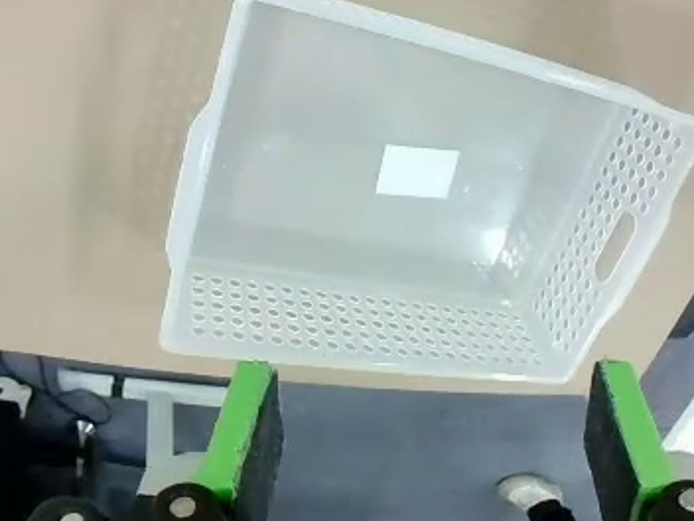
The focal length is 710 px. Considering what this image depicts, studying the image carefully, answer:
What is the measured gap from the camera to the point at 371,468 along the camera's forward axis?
2.10 m

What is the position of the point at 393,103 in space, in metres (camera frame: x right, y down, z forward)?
(0.027, -0.094, 0.425)

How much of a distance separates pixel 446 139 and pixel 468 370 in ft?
0.51

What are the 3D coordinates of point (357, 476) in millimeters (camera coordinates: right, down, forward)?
(26, 656, 2115)

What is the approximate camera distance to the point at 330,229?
0.47 m

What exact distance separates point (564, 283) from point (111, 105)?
0.34 meters

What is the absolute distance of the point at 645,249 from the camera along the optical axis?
1.452 ft

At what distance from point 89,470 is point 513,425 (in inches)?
48.53

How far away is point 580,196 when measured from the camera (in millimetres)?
492

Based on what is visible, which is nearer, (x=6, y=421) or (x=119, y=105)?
(x=119, y=105)

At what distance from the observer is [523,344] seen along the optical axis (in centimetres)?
51.8

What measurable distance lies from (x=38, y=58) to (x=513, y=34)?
11.06 inches

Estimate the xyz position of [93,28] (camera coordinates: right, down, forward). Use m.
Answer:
(-0.141, -0.124, 0.364)

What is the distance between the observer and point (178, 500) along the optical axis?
115 millimetres

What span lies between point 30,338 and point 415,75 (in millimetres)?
317

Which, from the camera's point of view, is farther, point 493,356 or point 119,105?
point 493,356

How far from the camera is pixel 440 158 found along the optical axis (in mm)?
455

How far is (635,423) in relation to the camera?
130mm

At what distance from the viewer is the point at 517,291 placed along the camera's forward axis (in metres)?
0.53

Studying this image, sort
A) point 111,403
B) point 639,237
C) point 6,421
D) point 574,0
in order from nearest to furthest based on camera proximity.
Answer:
point 574,0
point 639,237
point 6,421
point 111,403

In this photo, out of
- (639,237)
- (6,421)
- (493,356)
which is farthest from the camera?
(6,421)

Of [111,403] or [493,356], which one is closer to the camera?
[493,356]

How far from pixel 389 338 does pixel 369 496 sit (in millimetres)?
1846
